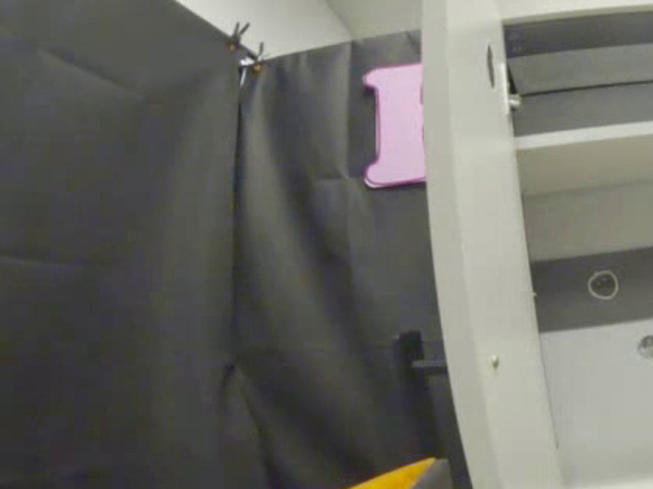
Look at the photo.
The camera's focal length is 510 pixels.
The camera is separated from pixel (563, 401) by 0.207 m.
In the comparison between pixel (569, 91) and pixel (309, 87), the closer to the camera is pixel (569, 91).
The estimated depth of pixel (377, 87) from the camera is 0.334 m.
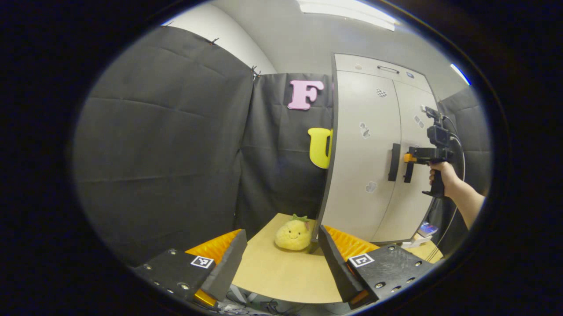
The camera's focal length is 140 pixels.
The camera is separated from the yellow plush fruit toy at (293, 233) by 0.627 m.
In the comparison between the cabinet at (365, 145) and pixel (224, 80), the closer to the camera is the cabinet at (365, 145).
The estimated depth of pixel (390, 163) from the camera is 0.415 m.
